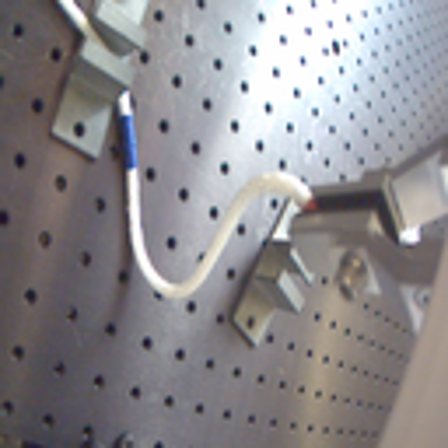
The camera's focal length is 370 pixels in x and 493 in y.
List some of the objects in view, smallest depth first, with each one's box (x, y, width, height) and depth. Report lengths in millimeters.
- gray metal bracket: [52, 0, 98, 158], 175 mm
- gray metal bracket: [234, 203, 78, 143], 242 mm

